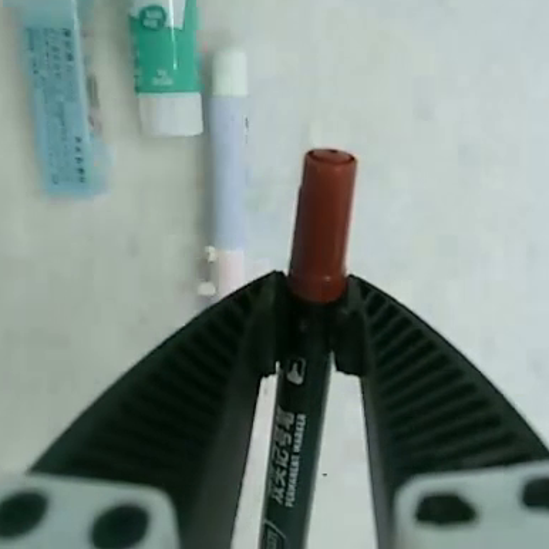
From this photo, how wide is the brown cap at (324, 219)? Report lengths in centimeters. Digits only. 1.1
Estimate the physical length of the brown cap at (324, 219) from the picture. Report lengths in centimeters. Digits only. 3.2
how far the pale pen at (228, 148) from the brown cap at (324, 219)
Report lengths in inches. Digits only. 4.7
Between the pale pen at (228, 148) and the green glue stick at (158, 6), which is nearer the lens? green glue stick
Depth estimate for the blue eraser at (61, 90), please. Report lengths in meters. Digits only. 0.220
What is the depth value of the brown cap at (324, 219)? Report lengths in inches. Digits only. 5.0
